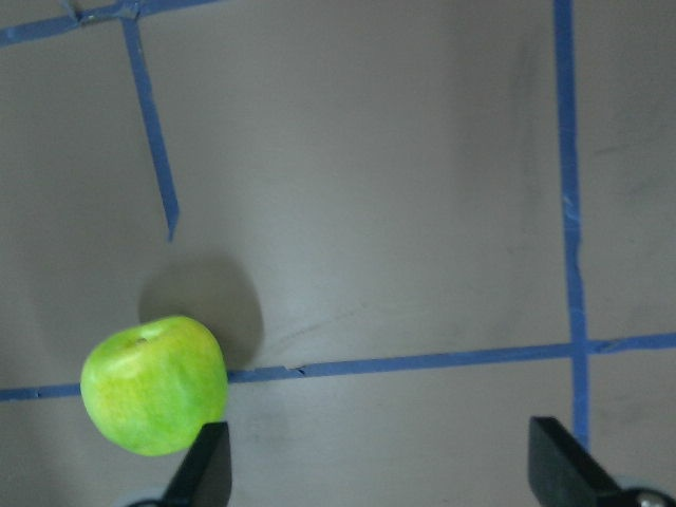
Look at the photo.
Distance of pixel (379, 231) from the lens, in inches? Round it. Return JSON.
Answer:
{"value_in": 12}
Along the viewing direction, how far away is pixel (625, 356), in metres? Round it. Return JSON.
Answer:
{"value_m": 0.30}
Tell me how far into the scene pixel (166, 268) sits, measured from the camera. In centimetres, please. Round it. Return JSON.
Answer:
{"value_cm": 32}
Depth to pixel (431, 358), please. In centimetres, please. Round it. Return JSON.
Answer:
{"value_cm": 32}
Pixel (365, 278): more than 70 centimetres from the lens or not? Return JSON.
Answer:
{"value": false}
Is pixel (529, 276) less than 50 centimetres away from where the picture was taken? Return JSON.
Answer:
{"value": true}
